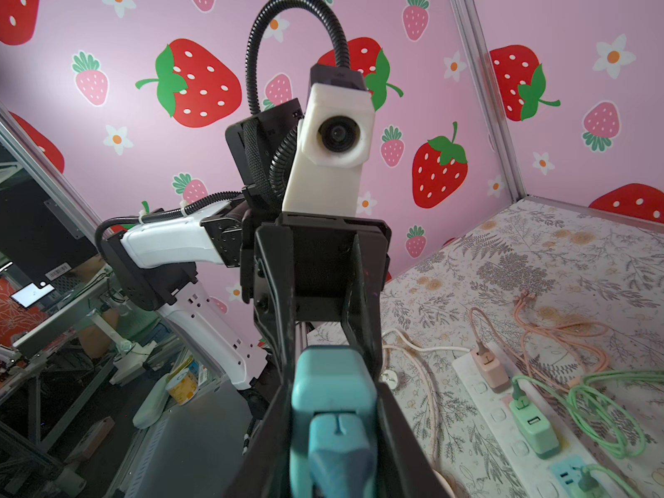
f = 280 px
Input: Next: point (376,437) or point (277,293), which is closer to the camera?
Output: Point (376,437).
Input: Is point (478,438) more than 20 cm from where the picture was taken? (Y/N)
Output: Y.
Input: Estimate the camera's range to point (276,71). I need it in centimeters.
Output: 64.8 cm.
